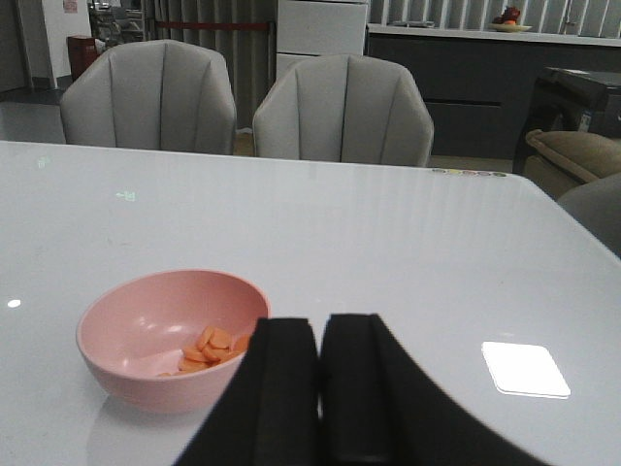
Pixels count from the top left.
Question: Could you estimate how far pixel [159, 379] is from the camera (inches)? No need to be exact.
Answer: 11 in

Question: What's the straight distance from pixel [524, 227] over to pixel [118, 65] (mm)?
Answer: 1169 mm

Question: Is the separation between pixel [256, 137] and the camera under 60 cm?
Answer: No

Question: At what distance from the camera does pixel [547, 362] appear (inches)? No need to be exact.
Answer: 16 in

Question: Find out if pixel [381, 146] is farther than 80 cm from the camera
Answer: Yes

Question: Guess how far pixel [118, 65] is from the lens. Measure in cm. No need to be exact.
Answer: 136 cm

